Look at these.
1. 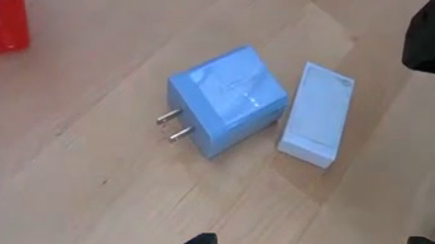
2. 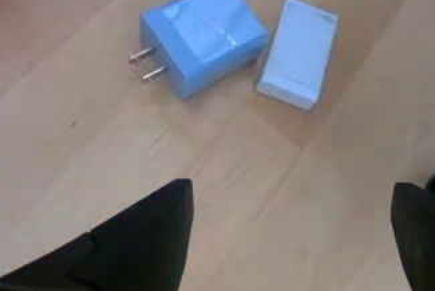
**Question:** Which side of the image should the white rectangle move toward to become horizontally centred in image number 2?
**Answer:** left

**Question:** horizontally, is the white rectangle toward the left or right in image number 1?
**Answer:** right

